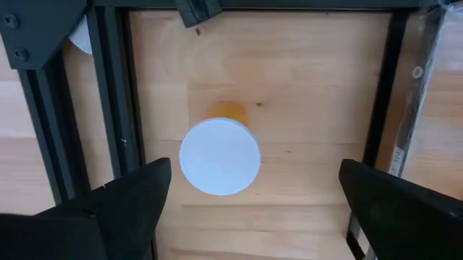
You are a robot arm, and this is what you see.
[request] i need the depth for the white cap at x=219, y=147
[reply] 127 mm.
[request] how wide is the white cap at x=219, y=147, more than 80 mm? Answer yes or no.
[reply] No.
